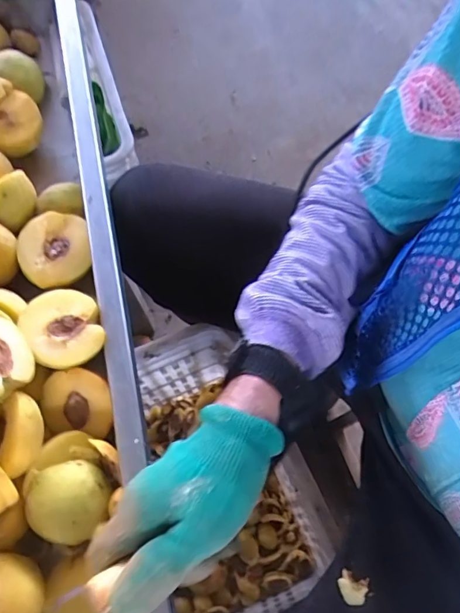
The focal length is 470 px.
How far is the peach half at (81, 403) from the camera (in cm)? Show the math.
Opposite edges: (40, 403), (112, 403)
Physical size ≈ 6.0 cm
Apparent size = 112 − 40 = 72 px
Depth = focal length × physical size / apparent size = 470 × 6.0 / 72 = 39.2 cm
